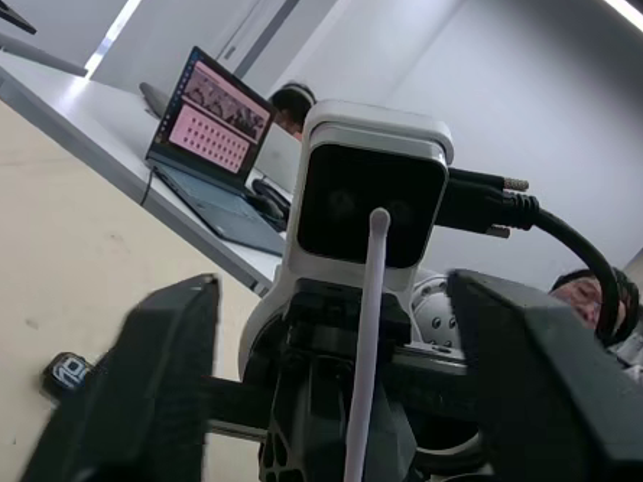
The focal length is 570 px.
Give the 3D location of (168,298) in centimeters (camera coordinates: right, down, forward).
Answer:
(-2.3, 0.9, 8.4)

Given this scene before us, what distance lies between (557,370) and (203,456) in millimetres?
48

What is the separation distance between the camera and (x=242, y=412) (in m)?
0.178

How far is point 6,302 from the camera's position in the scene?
0.343 m

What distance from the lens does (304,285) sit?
0.187 m

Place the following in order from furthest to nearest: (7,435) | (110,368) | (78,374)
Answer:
(78,374) → (7,435) → (110,368)

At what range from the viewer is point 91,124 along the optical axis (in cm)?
104.1

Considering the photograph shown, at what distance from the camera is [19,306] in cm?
35.0

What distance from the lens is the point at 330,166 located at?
0.166 m

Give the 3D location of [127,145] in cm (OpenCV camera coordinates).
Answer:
(-38.1, -18.8, 108.6)

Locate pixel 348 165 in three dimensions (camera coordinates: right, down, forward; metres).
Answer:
(0.007, -0.022, 0.165)

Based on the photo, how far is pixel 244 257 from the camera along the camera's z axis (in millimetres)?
968

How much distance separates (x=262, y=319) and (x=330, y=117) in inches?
2.85

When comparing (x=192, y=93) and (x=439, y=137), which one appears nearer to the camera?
(x=439, y=137)

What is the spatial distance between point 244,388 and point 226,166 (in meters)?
1.117

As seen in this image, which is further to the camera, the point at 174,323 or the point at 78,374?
the point at 78,374

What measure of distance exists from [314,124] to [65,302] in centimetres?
29.6

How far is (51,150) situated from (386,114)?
59.8 cm

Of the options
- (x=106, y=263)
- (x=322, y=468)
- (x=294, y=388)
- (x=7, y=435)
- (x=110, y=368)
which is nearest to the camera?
(x=110, y=368)

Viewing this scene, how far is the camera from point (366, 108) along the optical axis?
173mm

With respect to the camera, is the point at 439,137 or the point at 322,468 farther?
the point at 439,137

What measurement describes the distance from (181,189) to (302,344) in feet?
2.957

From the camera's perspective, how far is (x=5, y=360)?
299 millimetres
